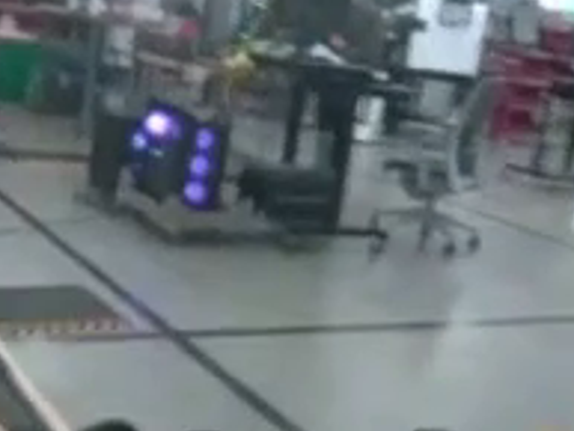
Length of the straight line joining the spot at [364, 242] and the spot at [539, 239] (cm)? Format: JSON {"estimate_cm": 109}
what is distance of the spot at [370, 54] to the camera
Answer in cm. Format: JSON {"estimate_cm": 475}
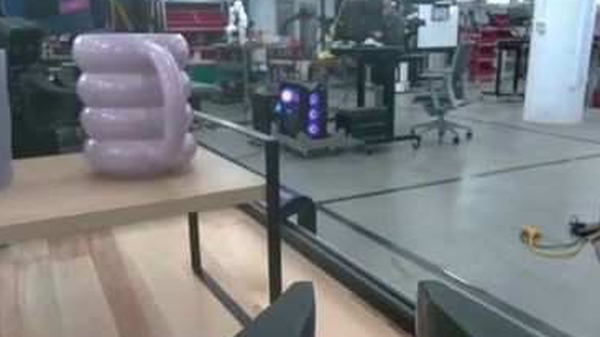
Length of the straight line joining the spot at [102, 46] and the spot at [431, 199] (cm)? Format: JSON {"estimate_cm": 342}
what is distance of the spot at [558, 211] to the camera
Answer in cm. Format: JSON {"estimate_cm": 334}
